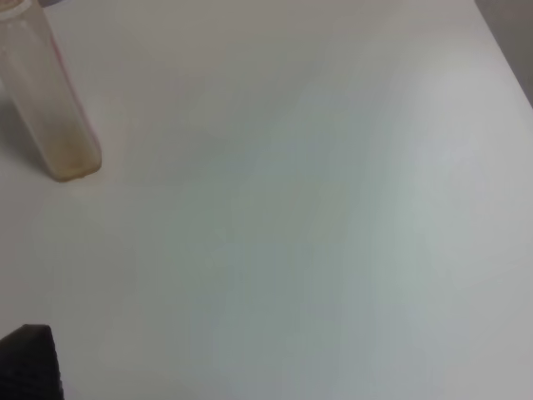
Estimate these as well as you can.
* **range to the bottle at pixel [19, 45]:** 36.2 centimetres.
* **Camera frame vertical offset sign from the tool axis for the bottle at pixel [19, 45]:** Up.
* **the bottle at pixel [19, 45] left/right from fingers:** 16.1 centimetres left.
